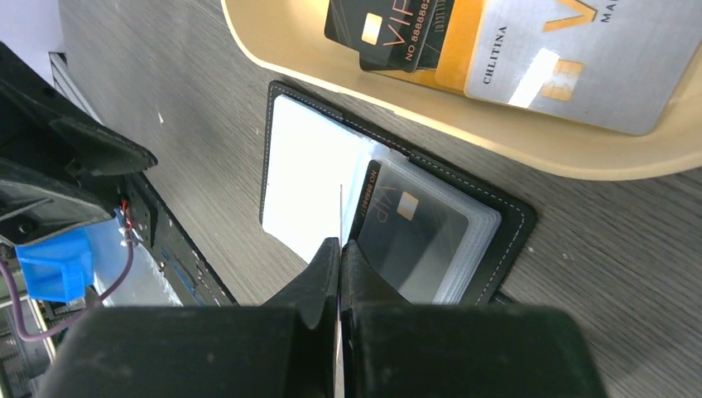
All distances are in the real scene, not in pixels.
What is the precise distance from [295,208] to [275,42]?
0.094 metres

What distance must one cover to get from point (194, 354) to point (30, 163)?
29.2 centimetres

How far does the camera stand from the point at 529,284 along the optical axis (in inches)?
5.55

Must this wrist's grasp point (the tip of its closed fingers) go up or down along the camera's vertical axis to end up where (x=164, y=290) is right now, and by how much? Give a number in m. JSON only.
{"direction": "down", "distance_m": 0.099}

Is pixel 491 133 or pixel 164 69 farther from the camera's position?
pixel 164 69

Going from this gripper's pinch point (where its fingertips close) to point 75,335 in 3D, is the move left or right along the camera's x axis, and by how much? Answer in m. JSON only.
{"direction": "left", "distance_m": 0.021}

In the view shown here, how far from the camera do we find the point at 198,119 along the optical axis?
0.972ft

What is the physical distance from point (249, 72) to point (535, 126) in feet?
0.598

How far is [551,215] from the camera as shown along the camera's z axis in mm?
129

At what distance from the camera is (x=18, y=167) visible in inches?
7.96

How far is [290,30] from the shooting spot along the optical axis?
16.9 centimetres

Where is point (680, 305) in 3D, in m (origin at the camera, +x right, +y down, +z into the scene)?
(0.103, 0.032, 0.110)

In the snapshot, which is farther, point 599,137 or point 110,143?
point 110,143

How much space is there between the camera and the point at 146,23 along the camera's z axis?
0.318 metres

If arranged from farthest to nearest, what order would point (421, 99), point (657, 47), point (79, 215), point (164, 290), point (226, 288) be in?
point (164, 290) > point (226, 288) > point (79, 215) > point (421, 99) > point (657, 47)

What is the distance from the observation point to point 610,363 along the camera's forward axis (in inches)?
5.04

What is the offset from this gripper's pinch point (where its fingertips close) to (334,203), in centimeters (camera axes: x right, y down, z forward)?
(-0.4, -1.8, 4.5)

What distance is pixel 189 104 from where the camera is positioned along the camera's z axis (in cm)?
30.0

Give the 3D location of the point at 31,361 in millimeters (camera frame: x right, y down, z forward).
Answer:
(-2824, 1420, 3183)

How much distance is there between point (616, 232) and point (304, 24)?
6.10 inches

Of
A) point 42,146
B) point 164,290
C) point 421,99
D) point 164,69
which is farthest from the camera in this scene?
point 164,290

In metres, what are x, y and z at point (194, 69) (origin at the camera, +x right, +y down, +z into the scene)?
(-0.119, -0.105, 0.279)

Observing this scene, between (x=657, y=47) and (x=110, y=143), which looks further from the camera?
(x=110, y=143)

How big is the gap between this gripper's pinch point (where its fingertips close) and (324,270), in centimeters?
4.5

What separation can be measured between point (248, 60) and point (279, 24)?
0.068 metres

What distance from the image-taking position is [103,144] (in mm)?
237
